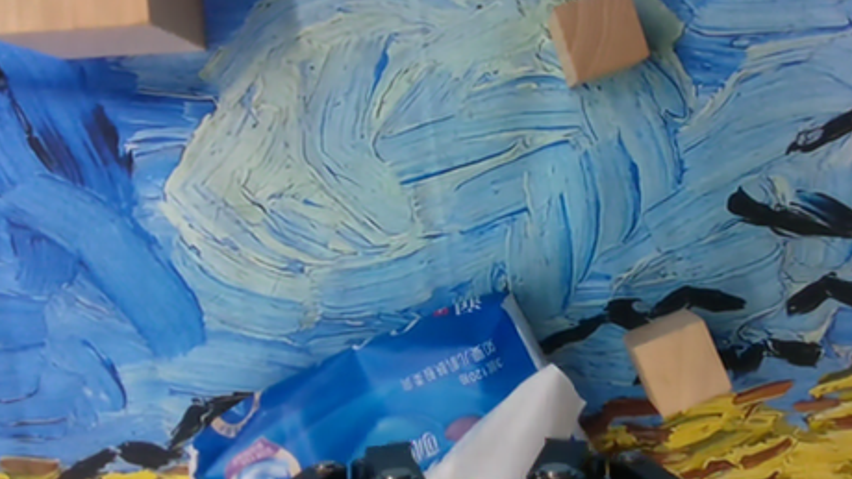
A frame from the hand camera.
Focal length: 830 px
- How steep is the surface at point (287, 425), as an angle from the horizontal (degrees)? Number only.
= 15
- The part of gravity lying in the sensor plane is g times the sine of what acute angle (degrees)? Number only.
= 5
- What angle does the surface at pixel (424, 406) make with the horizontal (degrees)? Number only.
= 20
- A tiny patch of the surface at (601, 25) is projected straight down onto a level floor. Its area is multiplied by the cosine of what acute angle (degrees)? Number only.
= 2
